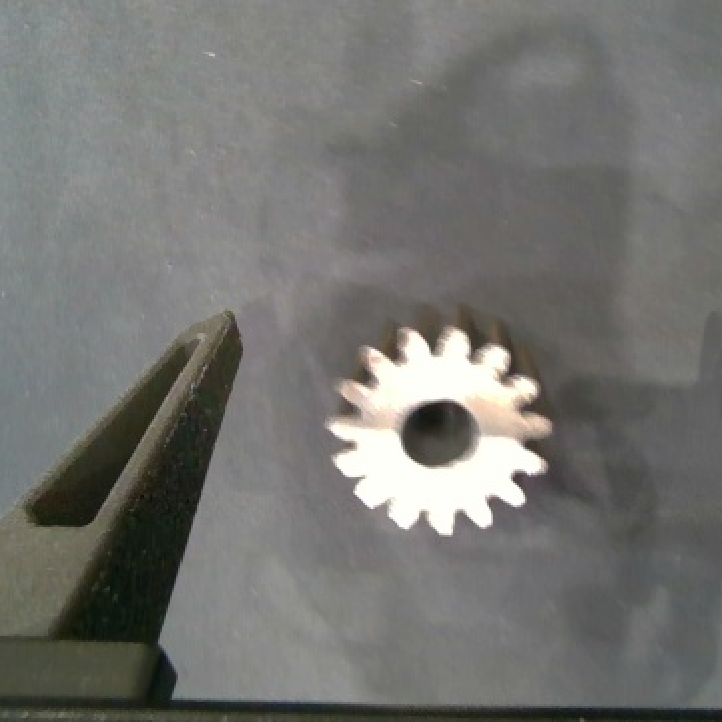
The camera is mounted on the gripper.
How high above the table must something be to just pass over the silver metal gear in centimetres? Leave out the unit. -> 2.4
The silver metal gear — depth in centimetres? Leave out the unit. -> 12.6
